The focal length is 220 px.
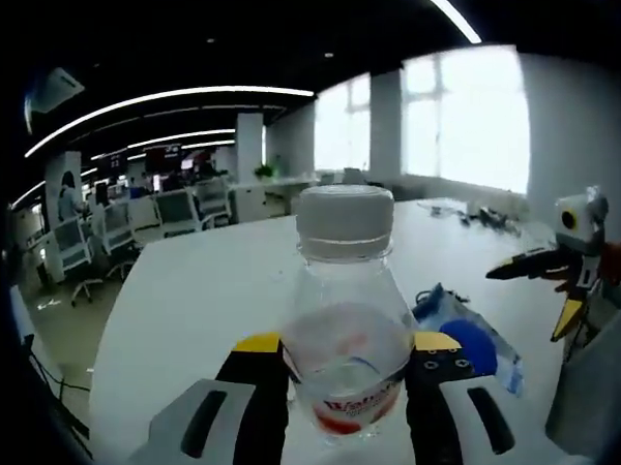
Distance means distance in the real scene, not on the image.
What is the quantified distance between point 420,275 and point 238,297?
43.4cm

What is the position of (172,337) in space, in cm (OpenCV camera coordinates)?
(-25.8, 18.3, 30.7)

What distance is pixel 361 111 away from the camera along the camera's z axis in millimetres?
3238

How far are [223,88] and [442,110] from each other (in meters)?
3.499

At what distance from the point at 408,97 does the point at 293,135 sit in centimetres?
343.9

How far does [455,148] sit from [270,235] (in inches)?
94.21

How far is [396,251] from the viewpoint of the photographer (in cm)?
63.9

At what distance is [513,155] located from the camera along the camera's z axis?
140.1 cm

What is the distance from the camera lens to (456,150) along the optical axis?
201.5 centimetres

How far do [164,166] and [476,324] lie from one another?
11.442ft

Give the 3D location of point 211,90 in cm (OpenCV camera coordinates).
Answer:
(-185.6, -250.7, 302.7)

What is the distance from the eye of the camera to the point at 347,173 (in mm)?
2038

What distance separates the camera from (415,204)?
4.748 feet

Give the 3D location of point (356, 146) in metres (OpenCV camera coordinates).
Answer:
(0.759, -1.496, 3.519)

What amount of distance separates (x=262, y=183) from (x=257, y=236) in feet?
8.600

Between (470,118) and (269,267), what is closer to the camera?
(269,267)

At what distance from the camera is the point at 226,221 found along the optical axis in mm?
2914

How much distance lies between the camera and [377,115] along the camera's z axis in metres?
2.945

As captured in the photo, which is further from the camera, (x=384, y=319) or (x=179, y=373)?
(x=179, y=373)

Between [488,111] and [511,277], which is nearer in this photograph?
[511,277]

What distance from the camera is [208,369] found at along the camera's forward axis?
0.826 ft

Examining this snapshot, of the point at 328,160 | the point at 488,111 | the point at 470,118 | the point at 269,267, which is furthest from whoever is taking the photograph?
the point at 328,160

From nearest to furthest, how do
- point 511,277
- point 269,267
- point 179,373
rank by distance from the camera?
point 511,277 < point 179,373 < point 269,267
